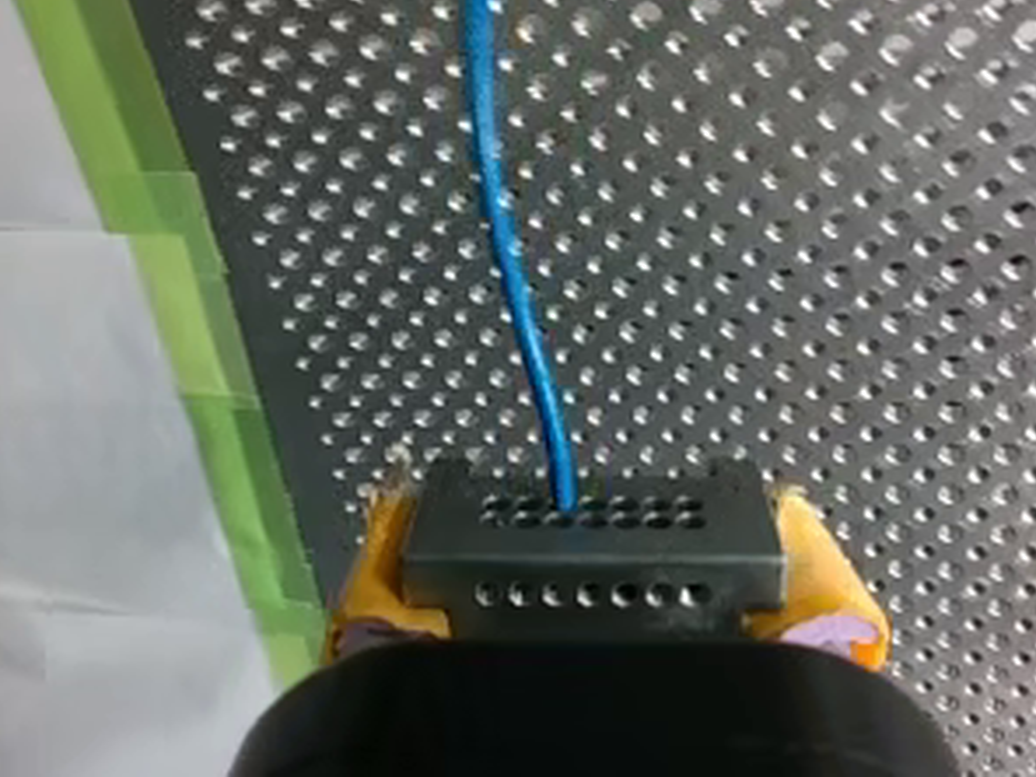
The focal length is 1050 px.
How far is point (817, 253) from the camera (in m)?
0.387
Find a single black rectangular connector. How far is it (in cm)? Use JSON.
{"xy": [593, 533], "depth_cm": 11.6}
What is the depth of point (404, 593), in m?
0.116
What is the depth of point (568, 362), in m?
0.436
